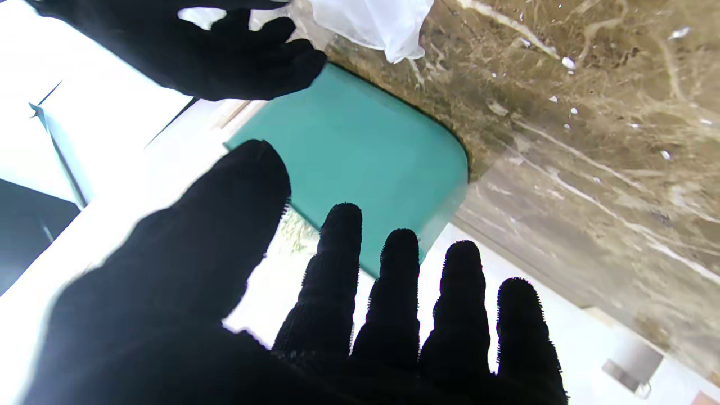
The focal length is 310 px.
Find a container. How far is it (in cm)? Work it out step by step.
Location: (360, 163)
Edges: (306, 222), (407, 103)
Size in pixels = sqrt((407 - 306)**2 + (222 - 103)**2) = 156 px
Actual size ~ 14.5 cm
Distance = focal length * actual size / size in pixels = 310 * 14.5 / 156 = 28.8 cm
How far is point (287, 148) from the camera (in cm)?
30.8
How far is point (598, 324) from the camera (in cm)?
48.0
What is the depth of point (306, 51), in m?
0.221
